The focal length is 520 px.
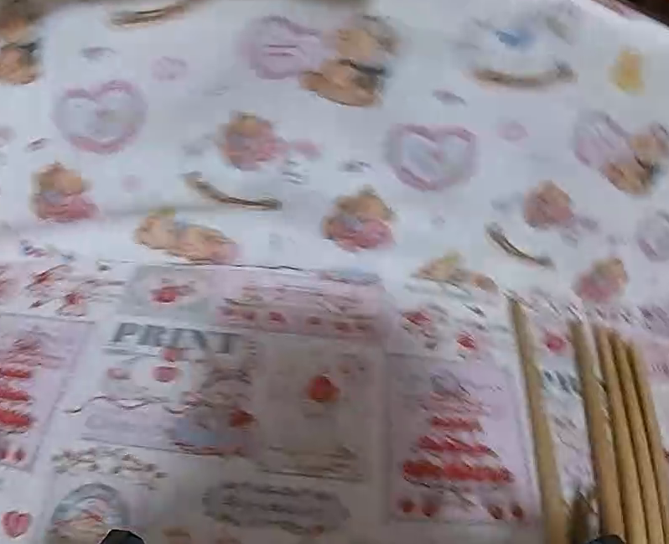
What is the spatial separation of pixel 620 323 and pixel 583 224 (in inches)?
2.43

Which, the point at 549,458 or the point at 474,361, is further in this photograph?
the point at 474,361

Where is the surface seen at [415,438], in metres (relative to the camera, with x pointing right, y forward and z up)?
(0.029, 0.173, -0.058)

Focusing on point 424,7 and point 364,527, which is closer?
point 364,527

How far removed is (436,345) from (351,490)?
79 millimetres

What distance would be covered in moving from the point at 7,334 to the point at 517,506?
21.8 centimetres

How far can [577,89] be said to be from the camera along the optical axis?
0.18 m

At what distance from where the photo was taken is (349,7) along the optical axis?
0.17 metres

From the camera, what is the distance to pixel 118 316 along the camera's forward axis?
206mm

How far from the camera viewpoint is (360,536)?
0.14 m

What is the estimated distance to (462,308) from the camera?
233mm

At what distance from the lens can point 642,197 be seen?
0.697ft

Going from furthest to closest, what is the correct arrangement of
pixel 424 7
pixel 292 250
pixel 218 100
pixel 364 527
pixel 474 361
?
pixel 292 250 > pixel 474 361 > pixel 218 100 > pixel 424 7 > pixel 364 527

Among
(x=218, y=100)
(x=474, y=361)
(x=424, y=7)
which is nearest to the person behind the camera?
(x=424, y=7)

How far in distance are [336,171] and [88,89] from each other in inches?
4.17

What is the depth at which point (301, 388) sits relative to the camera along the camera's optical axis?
0.19 metres

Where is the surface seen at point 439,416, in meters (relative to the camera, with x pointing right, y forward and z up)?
(0.039, 0.182, -0.053)

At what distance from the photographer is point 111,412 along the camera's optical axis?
16.8cm

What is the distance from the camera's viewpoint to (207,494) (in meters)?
0.15

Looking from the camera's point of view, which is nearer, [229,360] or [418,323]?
[229,360]

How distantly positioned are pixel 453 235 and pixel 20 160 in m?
0.20

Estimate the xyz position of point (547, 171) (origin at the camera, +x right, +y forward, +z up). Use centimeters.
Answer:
(9.0, 20.8, 4.7)

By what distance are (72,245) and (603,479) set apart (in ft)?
0.82
